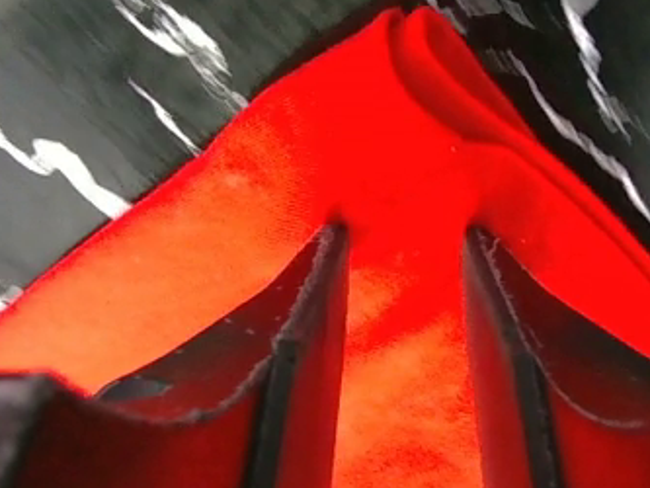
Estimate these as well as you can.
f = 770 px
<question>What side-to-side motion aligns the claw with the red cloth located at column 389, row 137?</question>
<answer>2 mm left, approximately.</answer>
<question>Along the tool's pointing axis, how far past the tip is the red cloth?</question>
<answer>Around 10 mm forward.</answer>
